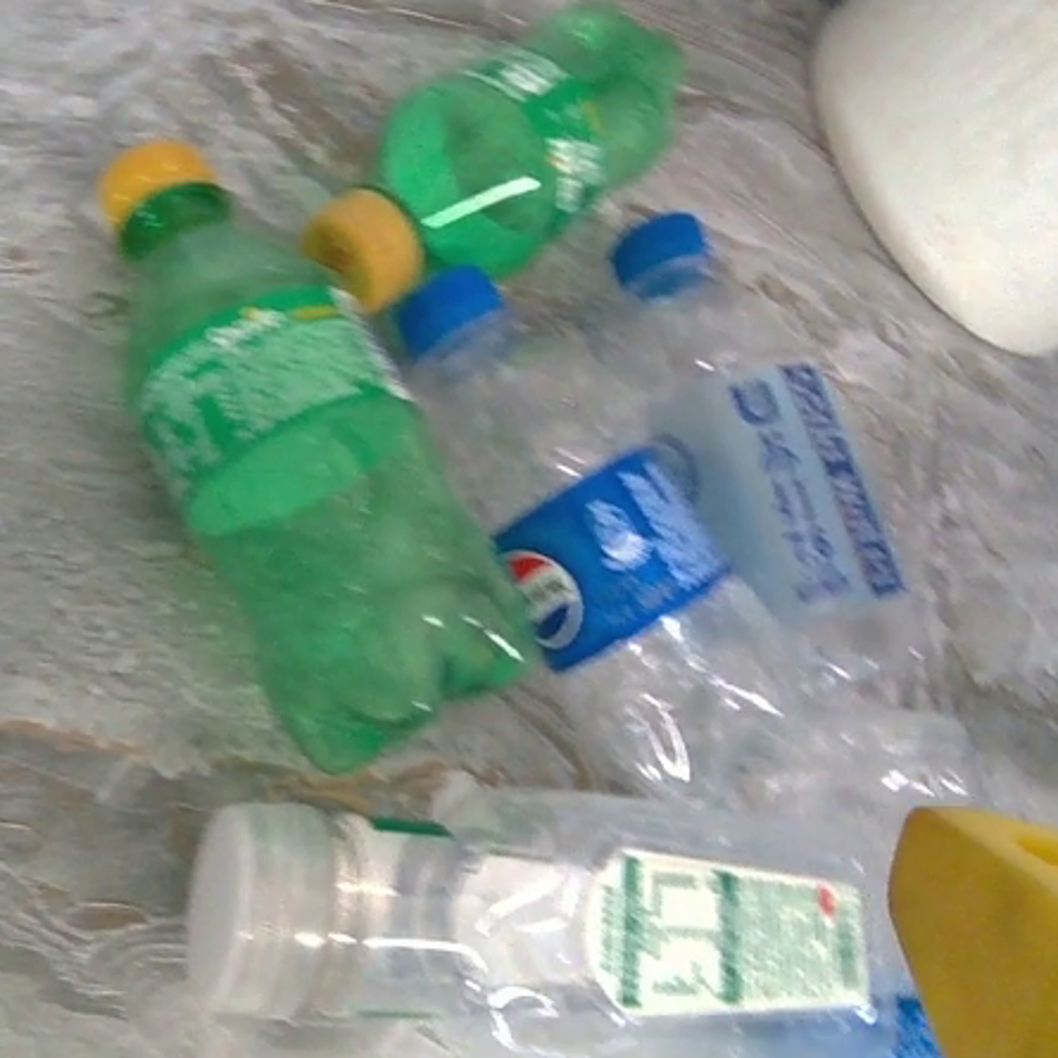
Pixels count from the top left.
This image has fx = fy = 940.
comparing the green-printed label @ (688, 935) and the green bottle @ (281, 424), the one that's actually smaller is the green-printed label.
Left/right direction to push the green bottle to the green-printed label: right.
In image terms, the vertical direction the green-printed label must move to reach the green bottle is up.
